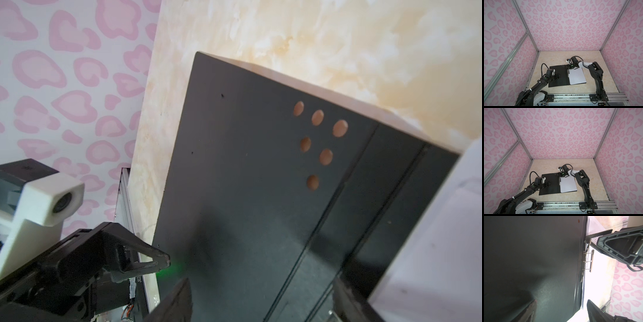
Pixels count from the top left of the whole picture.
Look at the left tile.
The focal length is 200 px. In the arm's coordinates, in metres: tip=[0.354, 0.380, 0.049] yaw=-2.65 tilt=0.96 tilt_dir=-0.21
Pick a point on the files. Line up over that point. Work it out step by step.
Files: pixel (469, 243)
Going straight down, the gripper lands at: (299, 270)
Gap right in the picture ~ 0.071 m
Gap up in the picture ~ 0.026 m
Picture right, in the arm's axes = (cos(yaw), sin(yaw)) = (cos(-2.65), sin(-2.65)) = (-0.882, -0.472)
Picture up, in the arm's axes = (-sin(yaw), cos(yaw)) = (0.472, -0.882)
Move = gap right * picture right + gap up * picture up = 0.071 * (-0.882, -0.472) + 0.026 * (0.472, -0.882) = (-0.050, -0.056) m
Goal = tip + move = (0.354, 0.380) + (-0.050, -0.056) = (0.304, 0.324) m
Length of the move = sqrt((-0.050)**2 + (-0.056)**2) = 0.075 m
Lined up already (within 0.02 m)? 0.075 >= 0.02, so no
